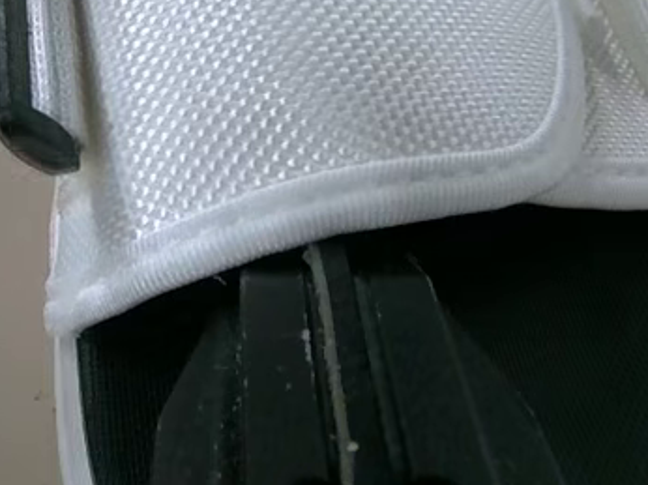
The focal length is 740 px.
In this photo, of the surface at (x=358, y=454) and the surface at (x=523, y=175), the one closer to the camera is the surface at (x=358, y=454).
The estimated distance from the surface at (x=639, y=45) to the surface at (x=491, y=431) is 0.08 metres.
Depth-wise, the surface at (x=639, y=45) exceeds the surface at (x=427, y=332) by 0.05 metres.
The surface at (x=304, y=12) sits 0.08 metres from the camera.
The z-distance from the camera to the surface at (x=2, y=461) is 0.10 metres.
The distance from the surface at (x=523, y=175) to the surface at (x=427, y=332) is 0.03 metres.
